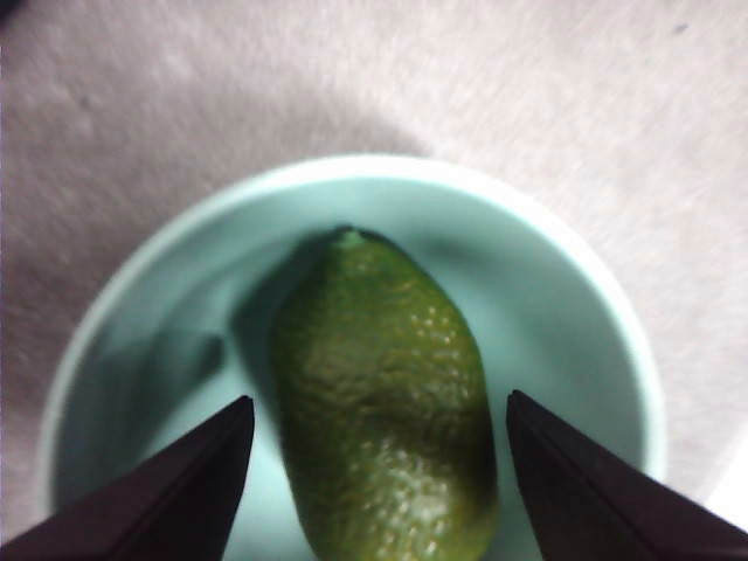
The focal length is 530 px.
<question>Does the teal bowl at pixel (142, 264) appear on the left or right relative to the tool tip?</question>
<answer>It's left for the teal bowl at pixel (142, 264).</answer>
<question>Is the separation between the avocado at pixel (387, 396) and the tool tip below 3 centimeters? (Y/N)</question>
<answer>Y</answer>
<question>From the gripper's perspective, how far above or below its aim is the teal bowl at pixel (142, 264)? A rough figure will do.</question>
<answer>The teal bowl at pixel (142, 264) is 4 centimeters up.</answer>
